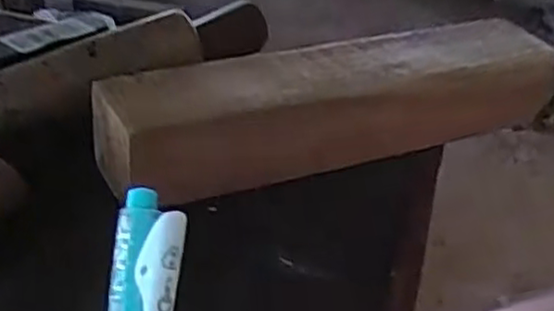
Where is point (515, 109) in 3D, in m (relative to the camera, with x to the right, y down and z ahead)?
(0.133, -0.025, 0.402)

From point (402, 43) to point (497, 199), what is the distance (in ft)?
4.848

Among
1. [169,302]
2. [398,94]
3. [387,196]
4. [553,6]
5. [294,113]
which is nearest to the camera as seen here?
[169,302]

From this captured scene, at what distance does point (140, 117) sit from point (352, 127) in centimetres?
10.7

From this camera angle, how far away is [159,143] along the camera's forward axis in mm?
291

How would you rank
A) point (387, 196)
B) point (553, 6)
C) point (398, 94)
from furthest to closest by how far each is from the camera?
point (553, 6)
point (387, 196)
point (398, 94)

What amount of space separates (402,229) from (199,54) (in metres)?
0.154

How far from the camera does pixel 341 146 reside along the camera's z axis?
345mm

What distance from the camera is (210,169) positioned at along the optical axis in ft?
1.030

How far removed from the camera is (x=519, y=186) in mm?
1761

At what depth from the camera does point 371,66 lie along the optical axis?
1.161ft

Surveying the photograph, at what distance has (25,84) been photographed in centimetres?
30.6

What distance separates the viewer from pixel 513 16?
2.618 meters

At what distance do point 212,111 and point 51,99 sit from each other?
0.074 metres

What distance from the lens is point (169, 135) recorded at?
0.955ft

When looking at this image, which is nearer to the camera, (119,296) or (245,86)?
(119,296)

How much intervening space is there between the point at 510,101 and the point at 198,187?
18.7 cm

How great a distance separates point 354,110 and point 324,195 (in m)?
0.048

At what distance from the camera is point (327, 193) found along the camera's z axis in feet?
1.175

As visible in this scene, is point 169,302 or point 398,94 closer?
point 169,302

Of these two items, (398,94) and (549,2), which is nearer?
(398,94)

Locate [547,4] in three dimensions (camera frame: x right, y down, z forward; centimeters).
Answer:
(99.5, -55.8, 267.8)

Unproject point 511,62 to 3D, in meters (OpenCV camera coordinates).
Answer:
(0.122, -0.048, 0.377)
